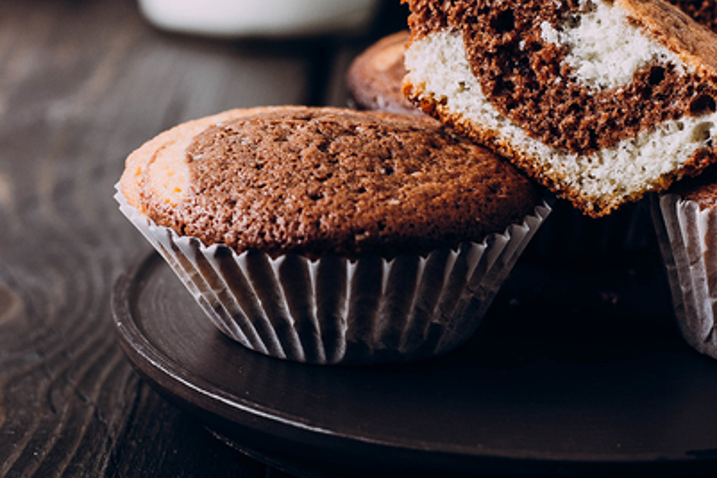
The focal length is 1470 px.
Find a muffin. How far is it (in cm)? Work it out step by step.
Location: (331, 228)
Opposite edges: (117, 196), (517, 253)
Size in pixels = √((517 − 117)² + (253 − 196)²) = 404 px
Actual size ≈ 6.5 cm
Depth = focal length × actual size ÷ size in pixels = 1470 × 6.5 ÷ 404 = 23.7 cm
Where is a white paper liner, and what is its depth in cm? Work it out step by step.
Location: (342, 292)
Opposite edges: (188, 289), (492, 296)
Size in pixels = √((492 − 188)² + (296 − 289)²) = 304 px
Actual size ≈ 4.9 cm
Depth = focal length × actual size ÷ size in pixels = 1470 × 4.9 ÷ 304 = 23.7 cm
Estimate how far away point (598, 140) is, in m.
0.249
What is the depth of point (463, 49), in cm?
25.7
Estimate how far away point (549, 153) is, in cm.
25.3
